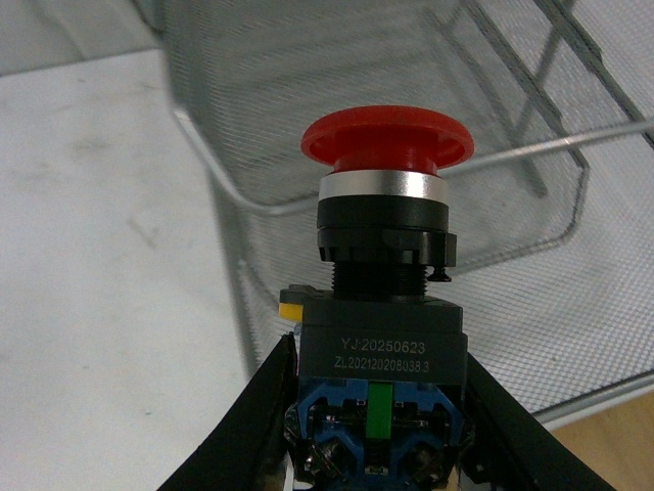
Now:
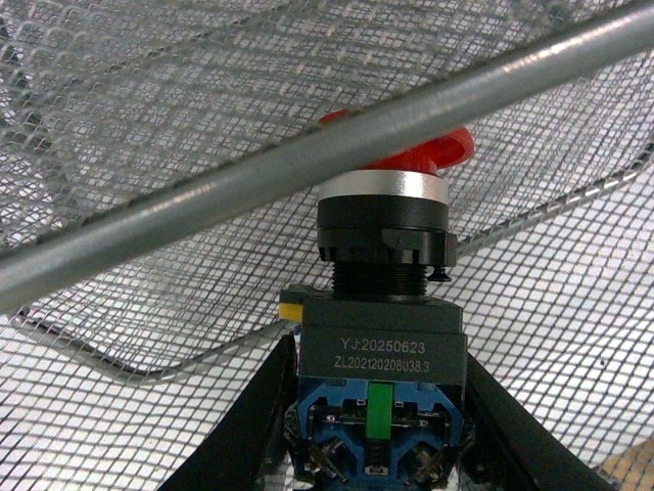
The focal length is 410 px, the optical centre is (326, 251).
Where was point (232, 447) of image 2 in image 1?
on the gripper
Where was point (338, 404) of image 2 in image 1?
moved
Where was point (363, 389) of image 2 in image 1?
moved
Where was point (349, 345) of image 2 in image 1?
moved
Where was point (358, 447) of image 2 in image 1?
moved
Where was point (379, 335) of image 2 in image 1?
moved
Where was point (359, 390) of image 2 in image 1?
moved
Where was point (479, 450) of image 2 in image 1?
on the gripper
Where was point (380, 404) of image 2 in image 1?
moved
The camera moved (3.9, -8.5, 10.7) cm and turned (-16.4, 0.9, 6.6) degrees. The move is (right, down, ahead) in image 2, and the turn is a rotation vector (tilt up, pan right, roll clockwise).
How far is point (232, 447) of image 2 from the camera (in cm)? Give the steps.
Match in image 1: it moves with the camera, so can't triangulate
Depth by eye ≈ 6.4 cm
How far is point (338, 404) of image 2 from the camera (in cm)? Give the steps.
Match in image 1: it moved, so can't triangulate
Depth by eye ≈ 7.7 cm
